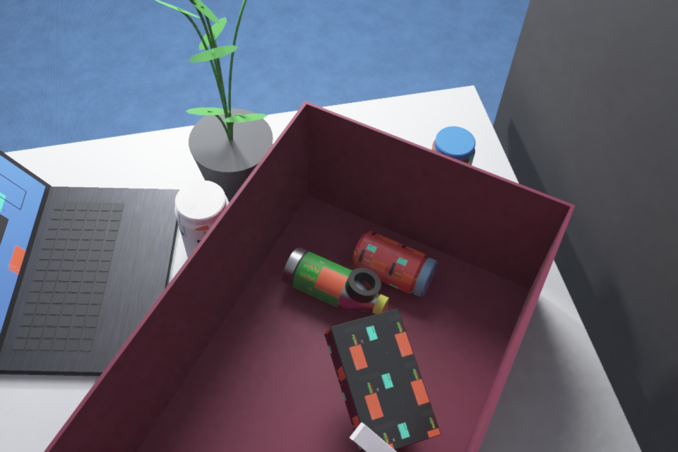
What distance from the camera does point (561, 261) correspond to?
4.236ft

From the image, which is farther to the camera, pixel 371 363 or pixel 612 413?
pixel 612 413

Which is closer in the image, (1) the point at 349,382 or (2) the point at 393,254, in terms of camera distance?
(1) the point at 349,382

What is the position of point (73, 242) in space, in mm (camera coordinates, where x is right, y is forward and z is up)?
(-418, 1131, -26)

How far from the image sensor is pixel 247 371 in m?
1.026

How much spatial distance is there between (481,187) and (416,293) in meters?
0.192

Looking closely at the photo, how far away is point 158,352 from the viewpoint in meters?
0.896

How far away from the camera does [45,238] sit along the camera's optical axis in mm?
1134

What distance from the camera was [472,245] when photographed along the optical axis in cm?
109.9

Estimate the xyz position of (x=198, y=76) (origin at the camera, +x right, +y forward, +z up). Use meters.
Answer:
(-0.444, 2.274, 0.473)

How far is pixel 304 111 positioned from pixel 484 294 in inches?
15.44

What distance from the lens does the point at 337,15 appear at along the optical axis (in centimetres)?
245.7

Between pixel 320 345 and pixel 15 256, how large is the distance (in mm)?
484

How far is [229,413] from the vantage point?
39.00 inches

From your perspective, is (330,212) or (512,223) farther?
(330,212)

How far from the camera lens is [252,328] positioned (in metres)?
1.065

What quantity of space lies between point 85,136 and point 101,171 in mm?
970
